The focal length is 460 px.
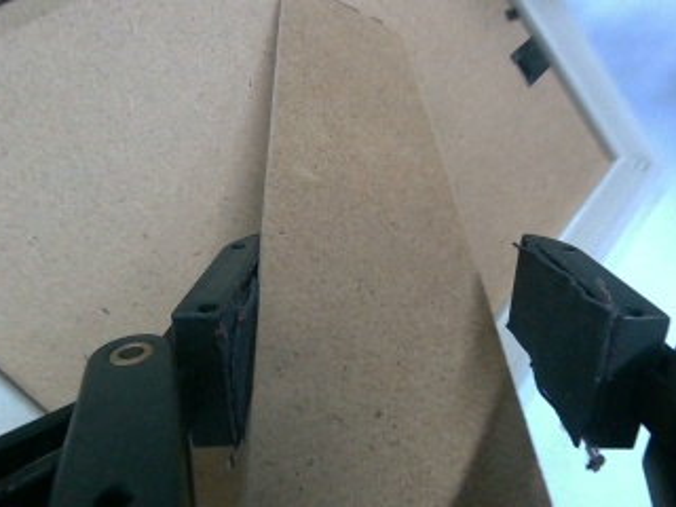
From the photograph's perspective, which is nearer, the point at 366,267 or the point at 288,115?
the point at 366,267

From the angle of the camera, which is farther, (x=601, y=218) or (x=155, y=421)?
(x=601, y=218)

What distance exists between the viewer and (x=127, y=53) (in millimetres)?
138

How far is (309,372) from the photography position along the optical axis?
7.7 cm

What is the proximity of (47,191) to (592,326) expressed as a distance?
14.3cm

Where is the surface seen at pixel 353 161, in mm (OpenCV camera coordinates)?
(4, -23, 112)

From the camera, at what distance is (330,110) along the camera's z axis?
127 mm

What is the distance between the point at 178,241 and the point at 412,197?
0.210ft

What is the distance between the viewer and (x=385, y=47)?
0.551ft

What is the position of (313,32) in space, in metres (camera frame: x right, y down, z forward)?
(-0.008, -0.077, 0.160)

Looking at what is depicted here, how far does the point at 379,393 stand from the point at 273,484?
0.022m

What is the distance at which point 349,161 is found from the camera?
4.40 inches

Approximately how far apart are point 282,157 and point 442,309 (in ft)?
0.163

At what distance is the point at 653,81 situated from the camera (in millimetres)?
254

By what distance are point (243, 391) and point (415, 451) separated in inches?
1.16

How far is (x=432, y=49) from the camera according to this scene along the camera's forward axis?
0.193 meters

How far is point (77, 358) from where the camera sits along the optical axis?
112 mm

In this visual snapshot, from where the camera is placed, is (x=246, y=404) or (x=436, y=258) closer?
(x=246, y=404)

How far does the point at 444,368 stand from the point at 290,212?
44 millimetres

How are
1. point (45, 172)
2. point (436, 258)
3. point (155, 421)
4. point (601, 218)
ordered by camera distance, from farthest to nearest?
point (601, 218)
point (45, 172)
point (436, 258)
point (155, 421)

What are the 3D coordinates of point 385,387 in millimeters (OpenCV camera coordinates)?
(8, 23, 78)

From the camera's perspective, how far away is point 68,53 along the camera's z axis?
0.146m

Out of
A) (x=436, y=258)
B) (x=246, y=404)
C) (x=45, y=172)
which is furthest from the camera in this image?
(x=45, y=172)
